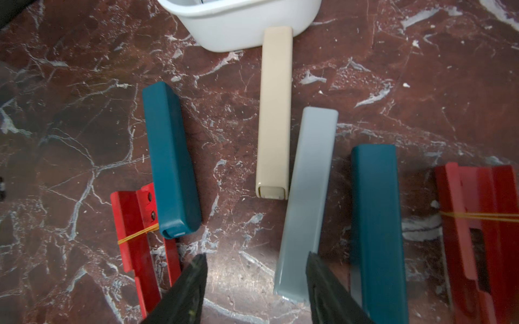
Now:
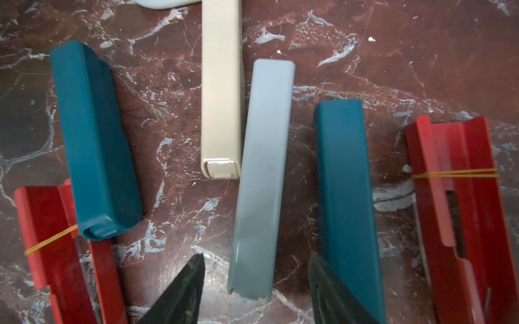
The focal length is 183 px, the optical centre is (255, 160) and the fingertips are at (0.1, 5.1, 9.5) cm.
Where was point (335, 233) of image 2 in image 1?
[367, 256]
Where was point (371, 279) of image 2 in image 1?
[397, 299]
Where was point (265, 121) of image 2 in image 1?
[311, 158]
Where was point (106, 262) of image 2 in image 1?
[173, 256]
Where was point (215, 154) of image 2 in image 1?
[269, 181]
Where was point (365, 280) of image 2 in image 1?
[392, 299]
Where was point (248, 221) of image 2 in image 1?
[293, 238]
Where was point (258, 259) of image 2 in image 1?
[298, 270]
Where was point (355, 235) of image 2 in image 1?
[385, 260]
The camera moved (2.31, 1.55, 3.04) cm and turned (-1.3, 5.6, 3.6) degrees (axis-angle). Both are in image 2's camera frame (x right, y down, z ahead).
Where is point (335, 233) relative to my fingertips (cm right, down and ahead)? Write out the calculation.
Match in image 1: (367, 256)
Lens distortion: small
Corrected for the turn = (367, 256) rotated by (1.3, -5.6, -3.6) degrees = (348, 240)
Parallax in x = 348 - 335 = 13 px
Pixels from centre = 348 - 255 = 93 px
Depth = (focal length * move right - pixels from centre * move ahead) / parallax = (183 * 2.31 - 93 * 3.04) / 13 = (422.73 - 282.72) / 13 = 140.01 / 13 = 10.8 cm
Right of the camera ≈ 4.7 cm
Down from the camera ≈ 4.0 cm
Offset = (right, down, depth) - fingertips = (4.7, 4.0, 10.8) - (0.1, 5.1, 9.5) = (4.6, -1.1, 1.3) cm
Would the fingertips close on that exact spot? no
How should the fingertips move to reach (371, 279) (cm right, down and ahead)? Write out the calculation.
Match in image 1: (397, 299)
Lens distortion: small
Corrected for the turn = (397, 299) rotated by (1.3, -5.6, -3.6) degrees = (376, 276)
Parallax in x = 376 - 371 = 5 px, too small to triangulate
Estimated depth ≈ 9.8 cm
Right of the camera ≈ 6.2 cm
Down from the camera ≈ 6.0 cm
Offset = (right, down, depth) - fingertips = (6.2, 6.0, 9.8) - (0.1, 5.1, 9.5) = (6.1, 0.9, 0.3) cm
Would the fingertips close on that exact spot? no
